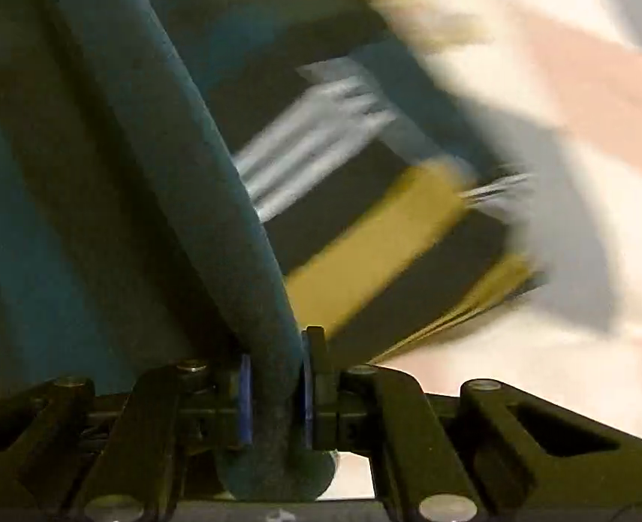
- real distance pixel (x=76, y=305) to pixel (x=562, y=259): 251 millimetres
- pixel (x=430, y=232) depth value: 268 millimetres
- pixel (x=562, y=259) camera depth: 299 millimetres
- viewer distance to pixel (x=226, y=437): 93 millimetres
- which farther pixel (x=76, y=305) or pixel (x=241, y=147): pixel (x=241, y=147)
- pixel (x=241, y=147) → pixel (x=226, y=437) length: 209 millimetres
